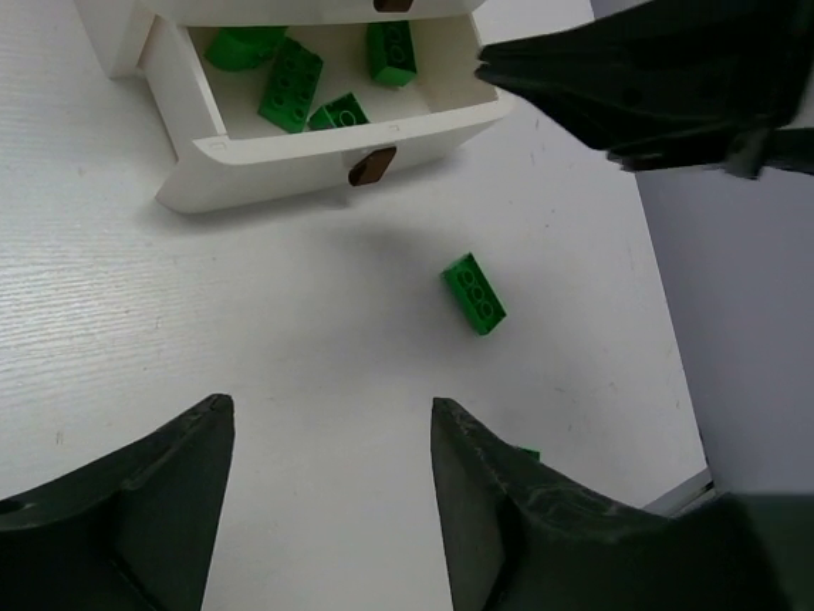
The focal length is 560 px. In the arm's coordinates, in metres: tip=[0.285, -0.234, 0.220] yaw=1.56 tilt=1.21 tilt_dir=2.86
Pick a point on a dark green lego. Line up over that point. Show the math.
Dark green lego: pixel (391, 49)
Going straight down, the gripper lands at: (135, 447)
Error right in the image ≈ 0.147 m
Error up in the image ≈ 0.303 m
Image right, in the arm's axes = (cos(yaw), sin(yaw)) = (cos(1.56), sin(1.56)) = (0.011, 1.000)
Image up, in the arm's axes = (-sin(yaw), cos(yaw)) = (-1.000, 0.011)
Move = error right × image right + error up × image up = 0.147 × (0.011, 1.000) + 0.303 × (-1.000, 0.011) = (-0.301, 0.150) m
New position = tip + move = (0.285, -0.234) + (-0.301, 0.150) = (-0.016, -0.084) m
Distance to move = √((-0.301)² + 0.150²) = 0.336 m
Already lined up (within 0.02 m)? 0.336 ≥ 0.02, so no
